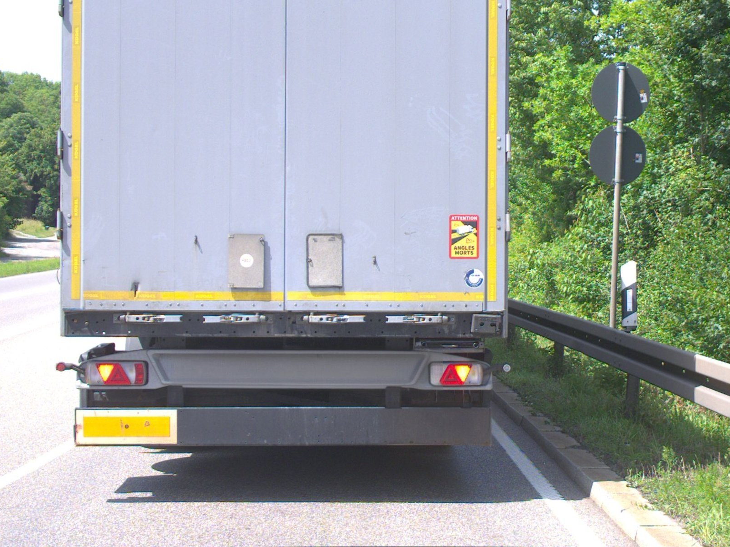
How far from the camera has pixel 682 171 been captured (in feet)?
73.6

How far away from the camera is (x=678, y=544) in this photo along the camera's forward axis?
24.8 feet

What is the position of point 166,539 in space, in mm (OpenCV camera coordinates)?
(-1033, 1379, 8156)

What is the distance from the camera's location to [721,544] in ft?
23.7

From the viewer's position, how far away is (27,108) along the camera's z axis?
8.77m

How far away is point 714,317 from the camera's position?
16532 millimetres

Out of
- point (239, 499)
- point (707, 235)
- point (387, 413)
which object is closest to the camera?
point (239, 499)

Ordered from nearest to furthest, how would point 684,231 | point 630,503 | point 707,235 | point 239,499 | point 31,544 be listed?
point 31,544 → point 630,503 → point 239,499 → point 707,235 → point 684,231

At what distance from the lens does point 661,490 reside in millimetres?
8919

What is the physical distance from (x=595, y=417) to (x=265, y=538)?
4.63 m

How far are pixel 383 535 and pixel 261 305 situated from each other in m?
1.45

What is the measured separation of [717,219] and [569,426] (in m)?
6.01

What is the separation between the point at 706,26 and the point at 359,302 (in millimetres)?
10099

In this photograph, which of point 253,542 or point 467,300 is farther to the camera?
point 467,300

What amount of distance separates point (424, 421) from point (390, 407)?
24 cm

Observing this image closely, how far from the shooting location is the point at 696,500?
8498mm

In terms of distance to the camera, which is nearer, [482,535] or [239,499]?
[482,535]

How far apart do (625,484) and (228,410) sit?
8.25 ft

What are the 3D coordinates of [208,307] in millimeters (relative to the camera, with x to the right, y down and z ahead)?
(-880, 189, 8792)

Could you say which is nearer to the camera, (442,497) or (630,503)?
(630,503)

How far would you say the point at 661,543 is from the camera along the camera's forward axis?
755 cm

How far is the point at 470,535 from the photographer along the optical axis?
833 centimetres

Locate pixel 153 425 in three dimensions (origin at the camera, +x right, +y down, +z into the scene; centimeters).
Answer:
(-120, 86, 895)
